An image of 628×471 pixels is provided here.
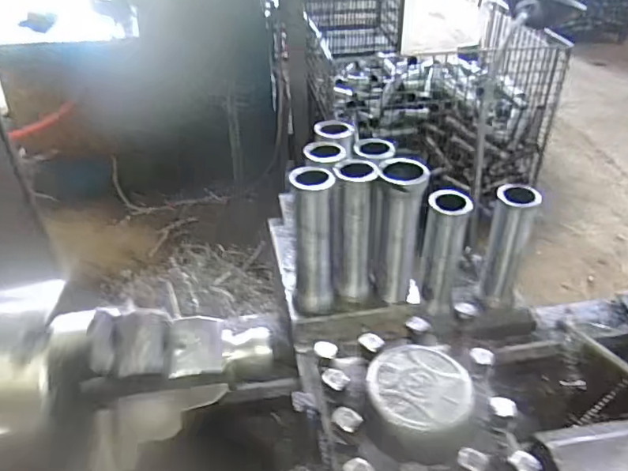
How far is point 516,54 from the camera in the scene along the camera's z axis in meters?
2.146

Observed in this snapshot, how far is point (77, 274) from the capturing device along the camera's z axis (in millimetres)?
2119

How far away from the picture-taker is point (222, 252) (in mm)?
2056

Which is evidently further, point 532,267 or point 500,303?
point 532,267

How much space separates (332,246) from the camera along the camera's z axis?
690 millimetres

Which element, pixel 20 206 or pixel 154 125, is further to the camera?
pixel 154 125

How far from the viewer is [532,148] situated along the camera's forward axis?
7.222 ft

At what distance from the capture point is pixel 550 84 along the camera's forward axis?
2.061 m

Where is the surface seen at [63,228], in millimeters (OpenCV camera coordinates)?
(-1072, -29, 2299)

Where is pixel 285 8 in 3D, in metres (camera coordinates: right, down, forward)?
(-0.116, -0.924, 2.186)

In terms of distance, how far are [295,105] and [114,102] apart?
0.843 meters

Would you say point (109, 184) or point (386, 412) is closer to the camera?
point (386, 412)

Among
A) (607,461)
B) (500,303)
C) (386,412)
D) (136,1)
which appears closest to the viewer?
(386,412)

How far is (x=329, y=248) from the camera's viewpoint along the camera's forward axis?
2.227 ft

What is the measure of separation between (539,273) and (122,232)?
5.767 ft

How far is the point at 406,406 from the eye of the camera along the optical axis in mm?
414

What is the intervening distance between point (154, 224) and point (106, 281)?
34.2 centimetres

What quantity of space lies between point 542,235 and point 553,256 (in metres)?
0.121

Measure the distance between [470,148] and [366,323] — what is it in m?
1.672

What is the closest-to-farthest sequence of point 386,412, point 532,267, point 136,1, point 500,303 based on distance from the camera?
point 386,412
point 500,303
point 532,267
point 136,1

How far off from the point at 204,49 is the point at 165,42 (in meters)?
0.184

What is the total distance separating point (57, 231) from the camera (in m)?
2.301

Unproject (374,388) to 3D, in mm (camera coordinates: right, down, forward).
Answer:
(47, 121, 424)
